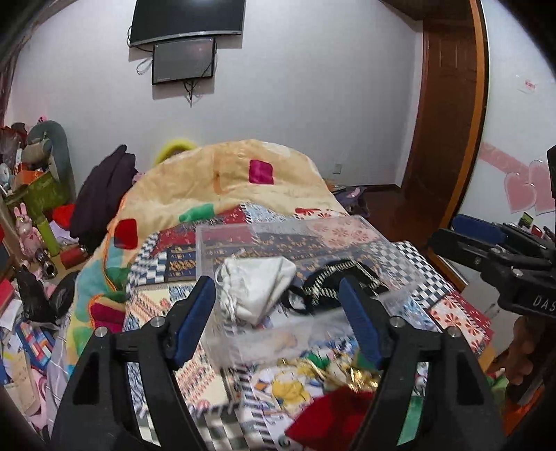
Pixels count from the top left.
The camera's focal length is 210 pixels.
nearer item, the spot at (246, 128) vs the spot at (382, 219):
The spot at (246, 128)
closer one (the spot at (285, 274), the spot at (284, 87)):
The spot at (285, 274)
the spot at (100, 201) depth from viewpoint:
0.523 metres
the spot at (284, 87) / the spot at (387, 257) distance:
1.414 metres
estimated 3D distance, the spot at (285, 274) to the spot at (100, 201):
0.661 metres
range to the spot at (176, 114):
1.144 metres
depth of the spot at (387, 257):
0.278 metres
